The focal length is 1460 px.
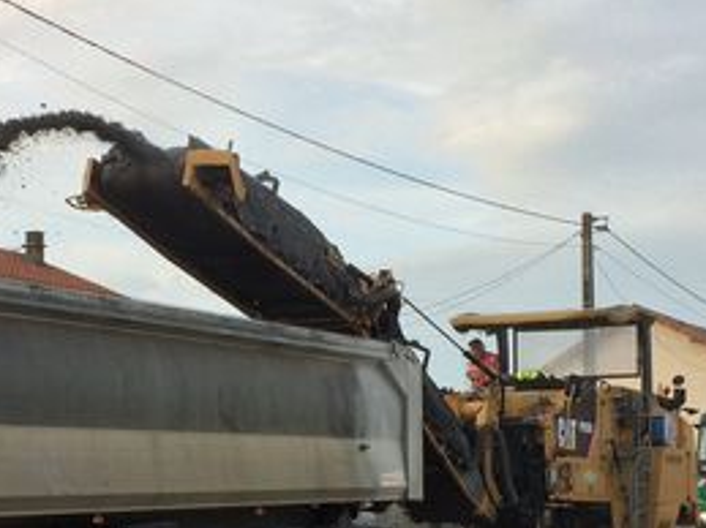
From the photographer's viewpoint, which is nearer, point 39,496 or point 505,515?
point 39,496

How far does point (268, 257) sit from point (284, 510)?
203cm

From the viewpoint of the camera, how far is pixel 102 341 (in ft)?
29.6

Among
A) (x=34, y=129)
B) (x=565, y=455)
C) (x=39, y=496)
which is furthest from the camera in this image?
(x=565, y=455)

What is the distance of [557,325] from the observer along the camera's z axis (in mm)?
17901

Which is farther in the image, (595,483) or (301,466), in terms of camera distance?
(595,483)

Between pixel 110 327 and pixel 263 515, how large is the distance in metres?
2.56

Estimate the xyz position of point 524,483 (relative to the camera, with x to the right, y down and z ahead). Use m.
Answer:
(1.92, 2.45, 16.22)

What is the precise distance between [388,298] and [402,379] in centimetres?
75

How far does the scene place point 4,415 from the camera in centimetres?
821

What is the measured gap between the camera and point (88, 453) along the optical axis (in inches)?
348

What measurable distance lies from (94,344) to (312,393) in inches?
107

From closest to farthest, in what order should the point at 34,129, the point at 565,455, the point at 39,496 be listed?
1. the point at 39,496
2. the point at 34,129
3. the point at 565,455

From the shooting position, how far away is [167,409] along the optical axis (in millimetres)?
9564

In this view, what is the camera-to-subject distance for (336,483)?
38.1ft

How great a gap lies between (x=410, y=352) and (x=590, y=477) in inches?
162

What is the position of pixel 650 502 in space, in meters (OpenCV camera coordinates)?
(3.61, 2.89, 17.58)

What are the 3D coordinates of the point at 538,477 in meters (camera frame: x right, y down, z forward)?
(2.06, 2.38, 16.15)

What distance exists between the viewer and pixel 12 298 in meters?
8.28

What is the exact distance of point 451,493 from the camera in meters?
15.0

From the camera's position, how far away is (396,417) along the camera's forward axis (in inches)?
503

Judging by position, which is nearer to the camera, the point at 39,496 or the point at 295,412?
the point at 39,496

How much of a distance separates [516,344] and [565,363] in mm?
675
